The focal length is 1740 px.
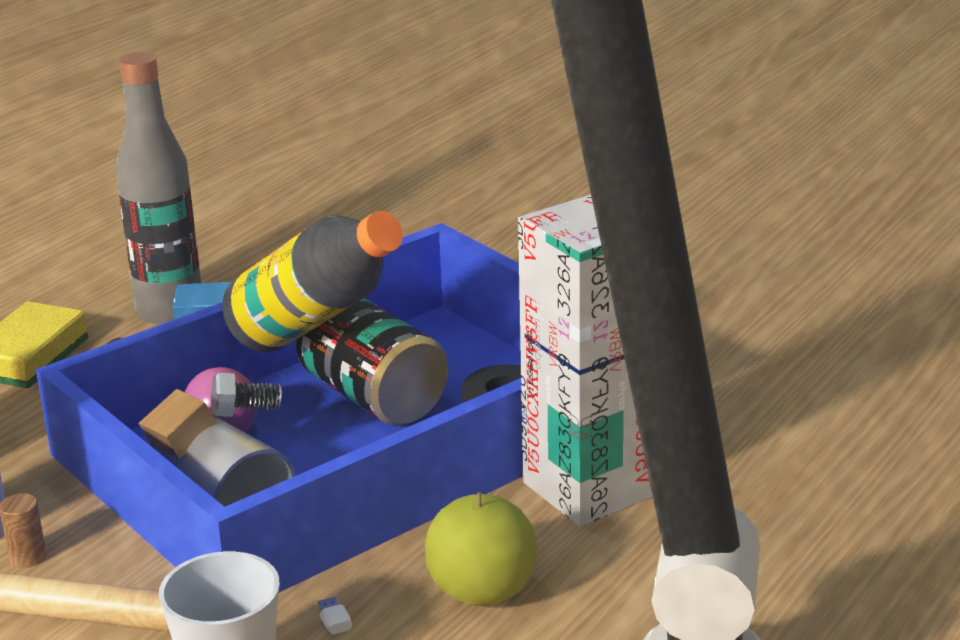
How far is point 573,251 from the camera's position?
3.688ft

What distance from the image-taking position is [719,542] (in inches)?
38.87

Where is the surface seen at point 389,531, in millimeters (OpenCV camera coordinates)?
(-63, 147, 1211)

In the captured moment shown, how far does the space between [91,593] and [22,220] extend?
0.666 meters

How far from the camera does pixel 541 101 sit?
6.382ft

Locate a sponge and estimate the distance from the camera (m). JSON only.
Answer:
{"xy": [37, 340], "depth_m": 1.430}

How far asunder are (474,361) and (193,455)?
296 millimetres

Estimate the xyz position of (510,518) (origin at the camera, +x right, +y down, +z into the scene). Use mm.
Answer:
(20, 128, 1123)

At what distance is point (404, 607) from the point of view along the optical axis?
45.16 inches

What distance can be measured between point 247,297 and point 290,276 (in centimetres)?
6.4

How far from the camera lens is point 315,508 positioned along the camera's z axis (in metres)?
1.158

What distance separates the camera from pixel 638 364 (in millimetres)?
941

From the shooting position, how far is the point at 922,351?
1.426 metres

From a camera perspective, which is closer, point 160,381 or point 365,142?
point 160,381

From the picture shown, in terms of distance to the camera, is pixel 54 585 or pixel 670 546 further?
pixel 54 585

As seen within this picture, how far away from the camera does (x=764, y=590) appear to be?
1.152 metres

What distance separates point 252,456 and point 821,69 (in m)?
1.018

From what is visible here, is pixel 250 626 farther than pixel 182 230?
No
